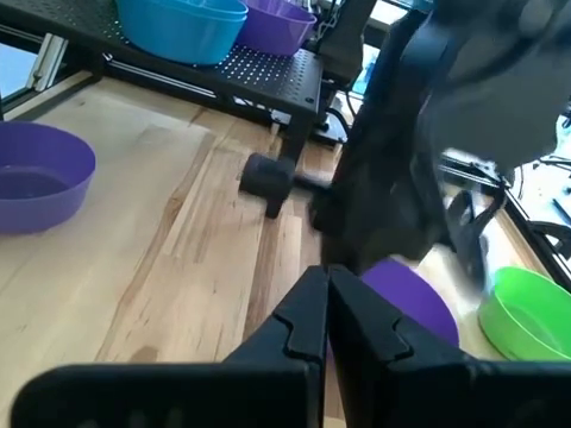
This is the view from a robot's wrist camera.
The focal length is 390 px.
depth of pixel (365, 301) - 8.0 cm
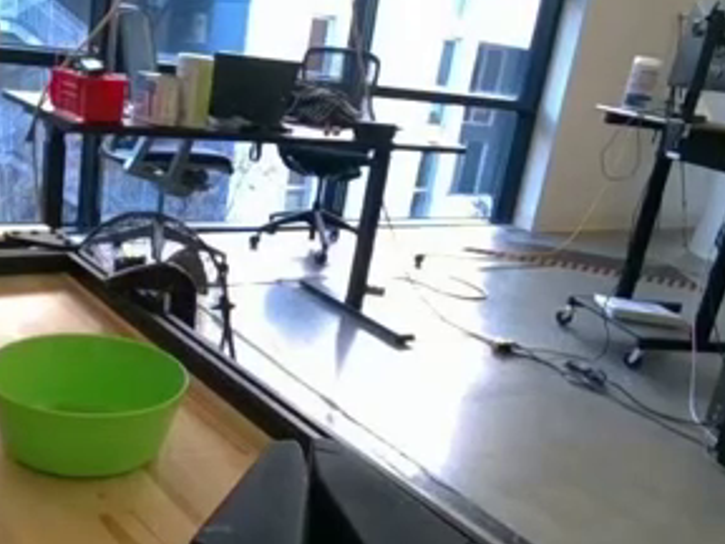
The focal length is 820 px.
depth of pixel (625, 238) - 583.9 cm
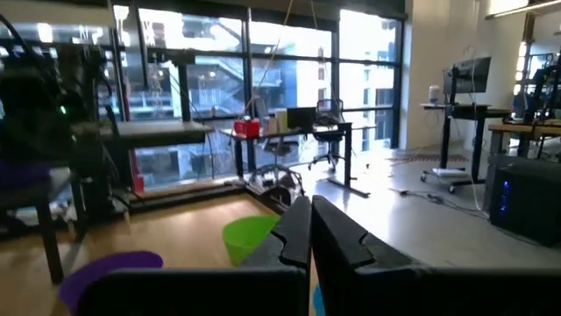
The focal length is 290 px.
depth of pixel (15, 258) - 49.6 cm
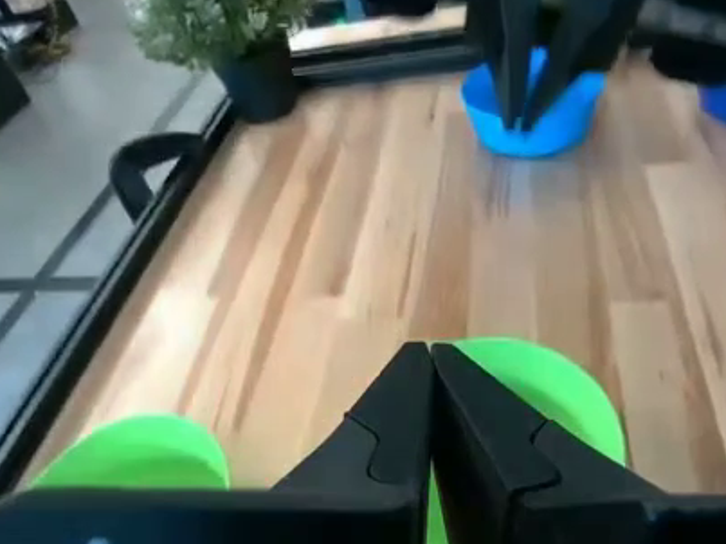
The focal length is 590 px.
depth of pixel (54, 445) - 38.9 cm
